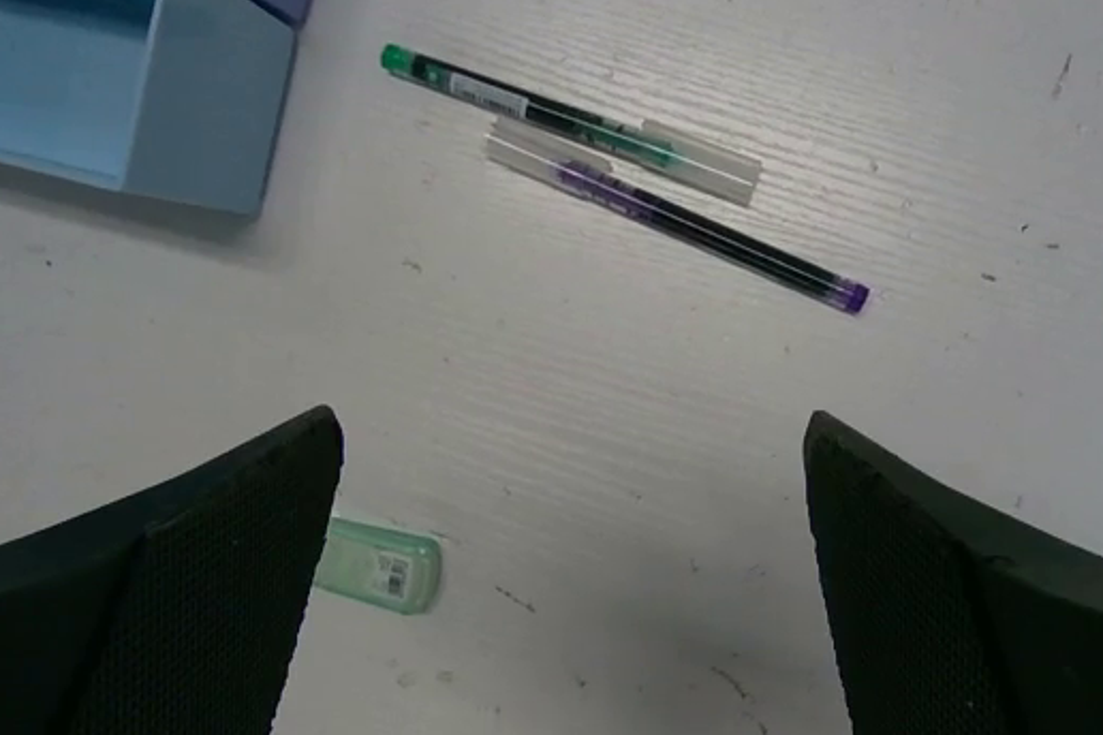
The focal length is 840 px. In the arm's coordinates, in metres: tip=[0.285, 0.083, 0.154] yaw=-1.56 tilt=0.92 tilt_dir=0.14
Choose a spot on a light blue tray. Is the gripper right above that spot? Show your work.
Light blue tray: at (88, 56)
Where the gripper would land: (658, 396)
Error right in the image ≈ -0.223 m
Error up in the image ≈ 0.128 m
Image right, in the arm's axes = (cos(yaw), sin(yaw)) = (cos(-1.56), sin(-1.56)) = (0.011, -1.000)
Image up, in the arm's axes = (-sin(yaw), cos(yaw)) = (1.000, 0.011)
Move = error right × image right + error up × image up = -0.223 × (0.011, -1.000) + 0.128 × (1.000, 0.011) = (0.126, 0.224) m
Target = tip + move = (0.285, 0.083) + (0.126, 0.224) = (0.411, 0.307) m
Distance to move = √(0.126² + 0.224²) = 0.257 m
Lined up (within 0.02 m)? 0.257 ≥ 0.02, so no
